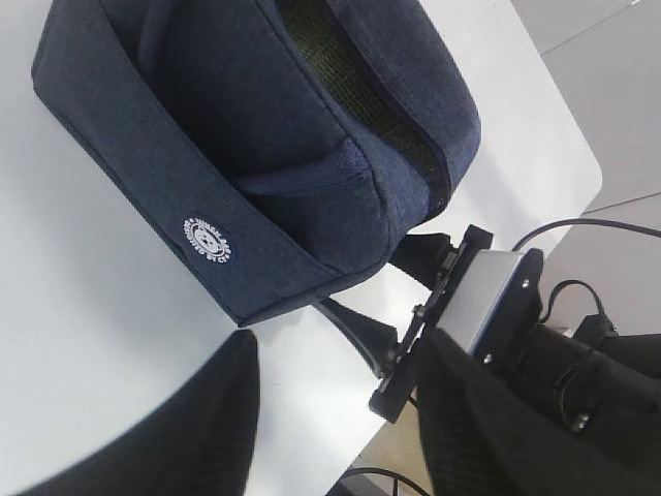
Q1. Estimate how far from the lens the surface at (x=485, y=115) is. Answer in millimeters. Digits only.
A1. 640

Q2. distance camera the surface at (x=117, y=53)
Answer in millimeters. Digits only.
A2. 255

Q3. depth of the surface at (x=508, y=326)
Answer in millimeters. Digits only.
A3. 253

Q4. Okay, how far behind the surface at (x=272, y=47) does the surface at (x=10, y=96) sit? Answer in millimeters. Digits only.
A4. 115

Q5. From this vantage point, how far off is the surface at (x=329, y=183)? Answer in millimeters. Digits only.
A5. 237

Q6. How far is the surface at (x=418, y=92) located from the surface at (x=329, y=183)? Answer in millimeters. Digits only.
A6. 85

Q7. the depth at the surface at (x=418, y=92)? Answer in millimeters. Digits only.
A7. 281

